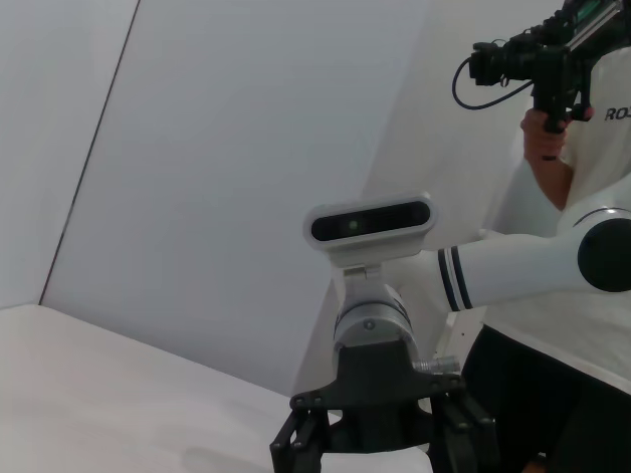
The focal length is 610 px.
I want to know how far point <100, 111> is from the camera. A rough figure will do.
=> 87 centimetres
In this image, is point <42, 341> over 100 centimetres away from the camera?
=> no
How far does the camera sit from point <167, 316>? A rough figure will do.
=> 85 centimetres
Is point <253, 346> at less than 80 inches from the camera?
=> yes
